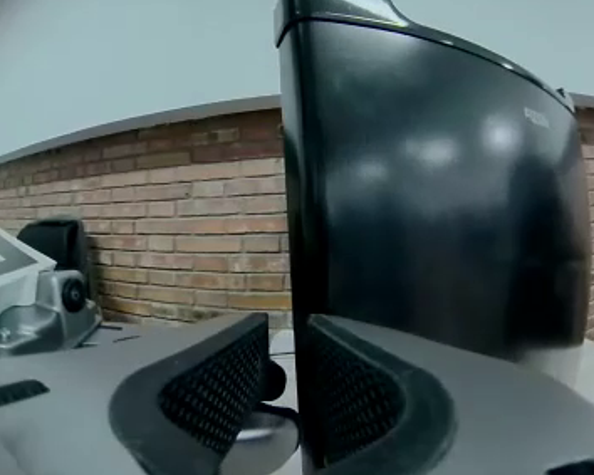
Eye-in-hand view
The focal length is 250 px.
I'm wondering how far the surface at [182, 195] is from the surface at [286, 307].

Roughly 50.1 cm in a straight line.

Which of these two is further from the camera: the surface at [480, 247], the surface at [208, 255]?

The surface at [208, 255], it's more distant.

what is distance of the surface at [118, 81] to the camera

Somewhere near 65.9 cm.

